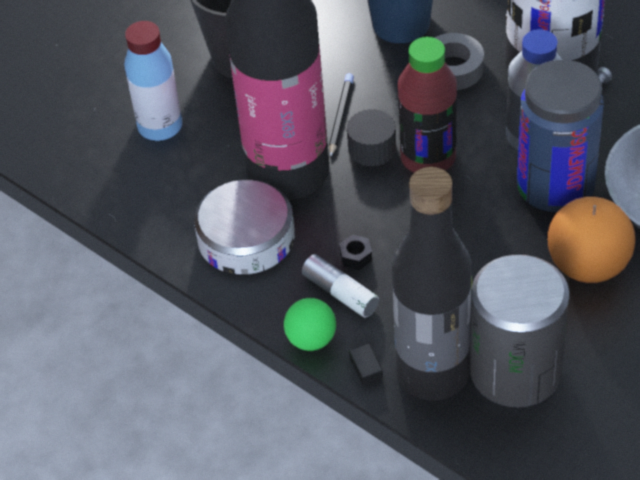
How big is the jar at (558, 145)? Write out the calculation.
Physical size ≈ 13.7 cm
Endpoints: (554, 211), (565, 60)
Apparent size = √((565 - 554)² + (211 - 60)²) = 151 px
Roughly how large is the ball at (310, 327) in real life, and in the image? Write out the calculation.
Physical size ≈ 4.2 cm
Endpoints: (310, 298), (310, 349)
Apparent size = 349 - 298 = 51 px
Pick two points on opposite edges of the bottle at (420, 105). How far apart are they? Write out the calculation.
Physical size ≈ 4.9 cm
Endpoints: (399, 105), (456, 105)
Apparent size = 456 - 399 = 57 px
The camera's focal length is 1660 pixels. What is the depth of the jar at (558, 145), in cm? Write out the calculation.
Distance from the camera = focal length × physical size / apparent size = 1660 × 13.7 / 151 = 150.6 cm
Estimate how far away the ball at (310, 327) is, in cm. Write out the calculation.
Distance from the camera = focal length × physical size / apparent size = 1660 × 4.2 / 51 = 136.7 cm
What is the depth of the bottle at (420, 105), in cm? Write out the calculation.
Distance from the camera = focal length × physical size / apparent size = 1660 × 4.9 / 57 = 142.7 cm
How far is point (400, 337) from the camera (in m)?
1.296
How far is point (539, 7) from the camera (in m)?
1.472
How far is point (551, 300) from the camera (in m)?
1.258
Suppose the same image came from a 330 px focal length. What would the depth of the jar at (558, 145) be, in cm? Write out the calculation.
Distance from the camera = focal length × physical size / apparent size = 330 × 13.7 / 151 = 29.9 cm
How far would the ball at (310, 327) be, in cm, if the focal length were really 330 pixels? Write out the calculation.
Distance from the camera = focal length × physical size / apparent size = 330 × 4.2 / 51 = 27.2 cm
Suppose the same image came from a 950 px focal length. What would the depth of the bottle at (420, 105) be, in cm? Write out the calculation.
Distance from the camera = focal length × physical size / apparent size = 950 × 4.9 / 57 = 81.7 cm
